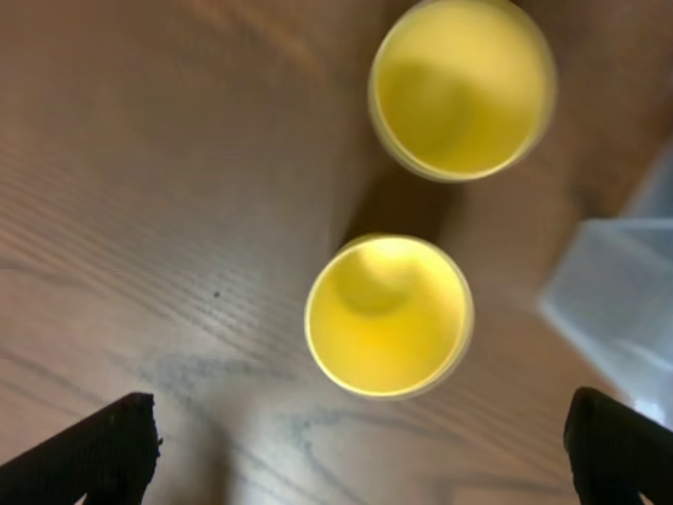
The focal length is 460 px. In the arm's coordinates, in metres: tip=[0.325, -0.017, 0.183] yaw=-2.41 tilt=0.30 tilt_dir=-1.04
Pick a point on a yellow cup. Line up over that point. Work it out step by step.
Yellow cup: at (391, 302)
Where the gripper would land: (331, 257)
Offset right in the picture ~ 0.038 m
Offset up in the picture ~ -0.028 m
Picture right, in the arm's axes = (cos(yaw), sin(yaw)) = (cos(-2.41), sin(-2.41)) = (-0.744, -0.668)
Picture up, in the arm's axes = (-sin(yaw), cos(yaw)) = (0.668, -0.744)
Move = offset right * picture right + offset up * picture up = 0.038 * (-0.744, -0.668) + (-0.028) * (0.668, -0.744) = (-0.047, -0.005) m
New position = tip + move = (0.325, -0.017) + (-0.047, -0.005) = (0.278, -0.022) m
Distance to move = sqrt((-0.047)**2 + (-0.005)**2) = 0.047 m
Lined up to begin with (within 0.02 m)? 0.047 >= 0.02, so no
